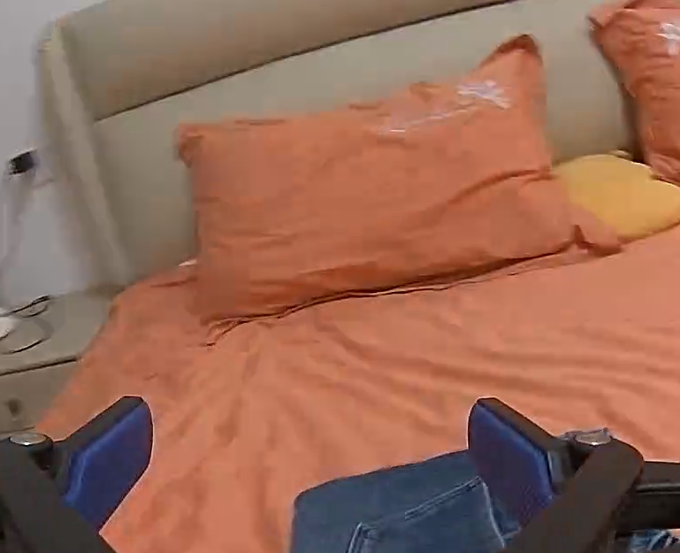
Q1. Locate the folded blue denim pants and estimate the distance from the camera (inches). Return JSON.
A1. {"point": [400, 531], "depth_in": 18.9}

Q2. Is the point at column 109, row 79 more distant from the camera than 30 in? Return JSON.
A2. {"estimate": true}

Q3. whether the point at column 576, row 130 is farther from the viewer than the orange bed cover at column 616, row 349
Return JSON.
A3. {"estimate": true}

